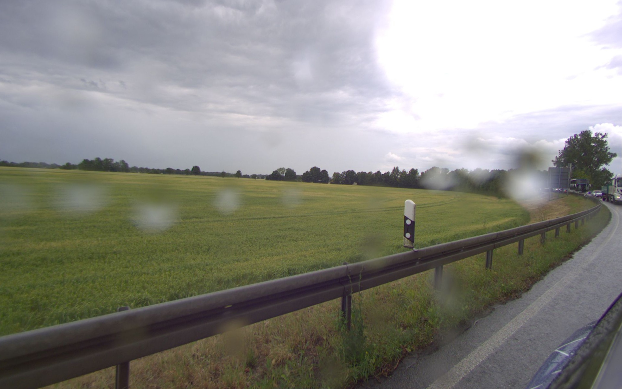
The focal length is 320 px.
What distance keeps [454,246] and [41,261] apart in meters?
16.3

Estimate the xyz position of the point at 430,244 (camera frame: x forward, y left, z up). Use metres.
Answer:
(13.70, -5.26, -2.19)

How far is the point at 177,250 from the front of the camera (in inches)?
476

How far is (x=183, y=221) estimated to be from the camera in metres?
19.5

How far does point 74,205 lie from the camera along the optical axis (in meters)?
25.1

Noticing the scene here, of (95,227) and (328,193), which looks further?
(328,193)

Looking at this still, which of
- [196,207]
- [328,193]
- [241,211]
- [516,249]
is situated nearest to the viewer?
[516,249]

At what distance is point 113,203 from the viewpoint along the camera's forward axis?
94.3ft

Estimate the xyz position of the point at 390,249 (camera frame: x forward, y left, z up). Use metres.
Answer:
(11.83, -3.06, -2.06)

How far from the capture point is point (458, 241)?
53.1ft

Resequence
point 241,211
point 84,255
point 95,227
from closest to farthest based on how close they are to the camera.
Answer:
point 84,255, point 95,227, point 241,211

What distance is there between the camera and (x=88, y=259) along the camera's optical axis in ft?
32.9

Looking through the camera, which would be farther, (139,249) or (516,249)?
(139,249)

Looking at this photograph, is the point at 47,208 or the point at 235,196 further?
the point at 235,196

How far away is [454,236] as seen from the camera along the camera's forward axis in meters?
16.6

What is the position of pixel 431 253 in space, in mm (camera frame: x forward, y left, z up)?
(14184, -5521, -2632)

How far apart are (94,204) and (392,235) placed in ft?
79.9

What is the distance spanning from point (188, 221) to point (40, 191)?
29.5 meters

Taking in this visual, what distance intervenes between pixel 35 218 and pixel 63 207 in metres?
6.07

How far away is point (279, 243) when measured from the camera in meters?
14.0

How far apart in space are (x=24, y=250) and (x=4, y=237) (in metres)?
2.87

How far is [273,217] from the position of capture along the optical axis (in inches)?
927

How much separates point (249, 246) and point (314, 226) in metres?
7.63
